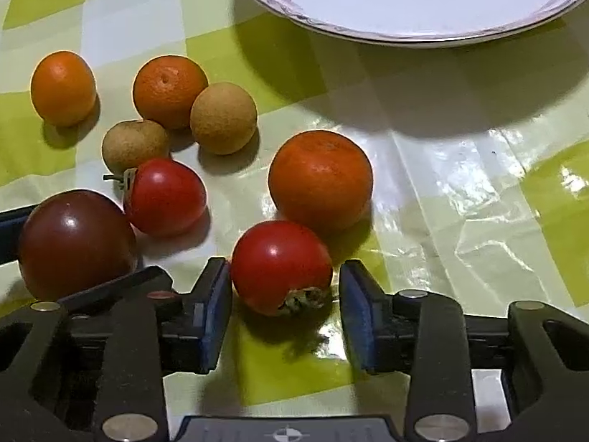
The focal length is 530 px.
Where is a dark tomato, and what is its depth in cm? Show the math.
Pixel: (280, 266)
Endpoints: (276, 220), (286, 312)
Span in pixels = √((286 − 276)² + (312 − 220)²) = 93 px
Physical span ≈ 2.5 cm
Distance = focal length × physical span / span in pixels = 530 × 2.5 / 93 = 14.2 cm
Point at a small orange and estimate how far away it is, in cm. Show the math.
Pixel: (321, 179)
Endpoints: (273, 159), (369, 200)
Span in pixels = √((369 − 273)² + (200 − 159)²) = 104 px
Physical span ≈ 3.3 cm
Distance = focal length × physical span / span in pixels = 530 × 3.3 / 104 = 16.8 cm
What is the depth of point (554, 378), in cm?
6.1
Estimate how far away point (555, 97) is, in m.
0.187
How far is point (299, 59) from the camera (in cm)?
22.2
